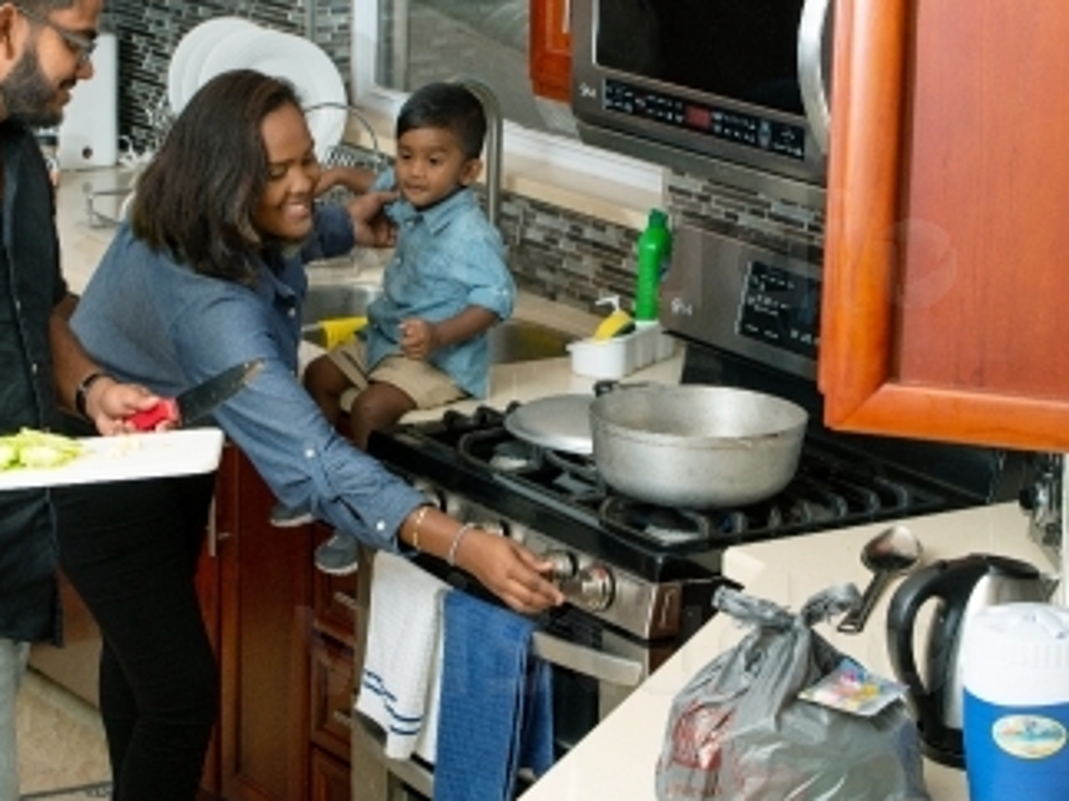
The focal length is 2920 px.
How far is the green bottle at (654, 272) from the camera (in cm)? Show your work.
Edge pixels: (655, 208), (649, 322)
Actual size ≈ 18.1 cm
Size in pixels = √((655 − 649)² + (322 − 208)²) = 114 px
Depth = focal length × actual size ÷ size in pixels = 2920 × 18.1 ÷ 114 = 463.6 cm
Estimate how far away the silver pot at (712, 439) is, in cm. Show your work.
Edge pixels: (592, 439), (801, 450)
Actual size ≈ 27.5 cm
Size in pixels = √((801 − 592)² + (450 − 439)²) = 209 px
Depth = focal length × actual size ÷ size in pixels = 2920 × 27.5 ÷ 209 = 384.2 cm
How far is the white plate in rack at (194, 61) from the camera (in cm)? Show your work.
Edge pixels: (252, 20), (169, 111)
Actual size ≈ 23.3 cm
Size in pixels = √((252 − 169)² + (111 − 20)²) = 123 px
Depth = focal length × actual size ÷ size in pixels = 2920 × 23.3 ÷ 123 = 553.1 cm
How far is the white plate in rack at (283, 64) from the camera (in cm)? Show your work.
Edge pixels: (212, 49), (344, 133)
Actual size ≈ 29.4 cm
Size in pixels = √((344 − 212)² + (133 − 49)²) = 156 px
Depth = focal length × actual size ÷ size in pixels = 2920 × 29.4 ÷ 156 = 550.3 cm
